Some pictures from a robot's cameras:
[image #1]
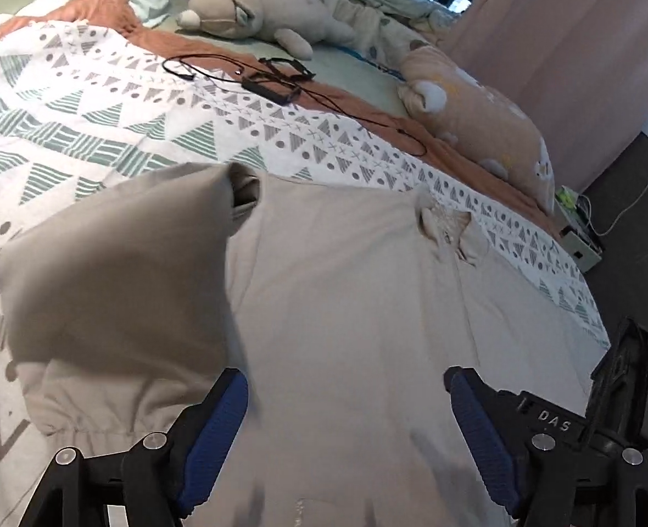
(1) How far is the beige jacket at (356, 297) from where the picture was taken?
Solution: 36.8 centimetres
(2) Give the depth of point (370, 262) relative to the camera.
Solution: 41.4 centimetres
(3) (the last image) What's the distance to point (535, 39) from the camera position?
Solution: 104.5 centimetres
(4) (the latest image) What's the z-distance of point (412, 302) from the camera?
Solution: 40.2 centimetres
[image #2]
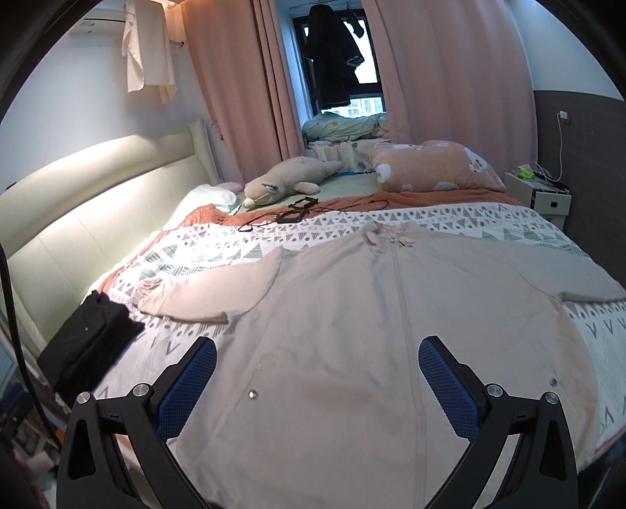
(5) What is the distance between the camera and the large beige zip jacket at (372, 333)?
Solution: 39.1 centimetres
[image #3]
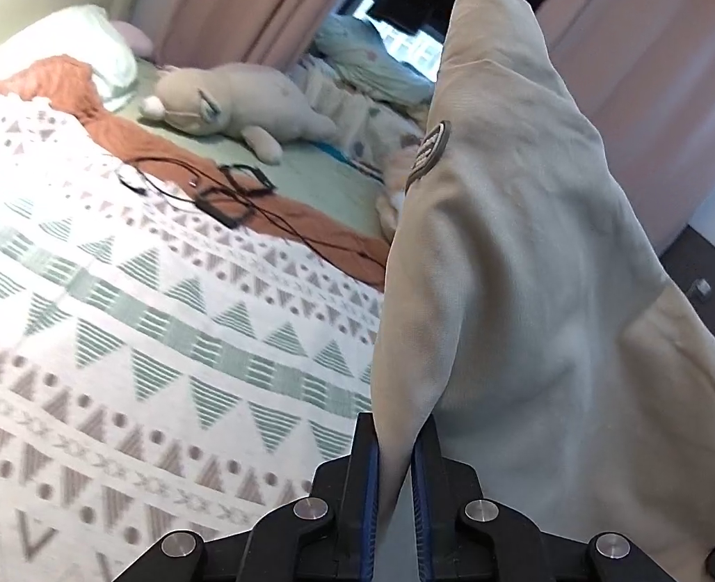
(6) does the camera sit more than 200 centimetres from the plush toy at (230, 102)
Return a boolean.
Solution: False
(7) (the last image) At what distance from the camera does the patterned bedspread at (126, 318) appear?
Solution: 48.8 centimetres
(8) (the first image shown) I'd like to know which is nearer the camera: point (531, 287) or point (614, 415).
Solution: Point (614, 415)
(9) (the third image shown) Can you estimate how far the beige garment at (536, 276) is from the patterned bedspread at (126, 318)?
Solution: 50.9 centimetres
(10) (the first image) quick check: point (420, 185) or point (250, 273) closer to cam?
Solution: Point (250, 273)
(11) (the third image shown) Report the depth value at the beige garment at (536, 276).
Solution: 11.9 centimetres
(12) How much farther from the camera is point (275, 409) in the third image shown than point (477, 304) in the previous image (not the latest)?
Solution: 12.4 centimetres
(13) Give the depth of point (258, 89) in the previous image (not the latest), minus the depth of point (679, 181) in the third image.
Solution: -27.2 centimetres
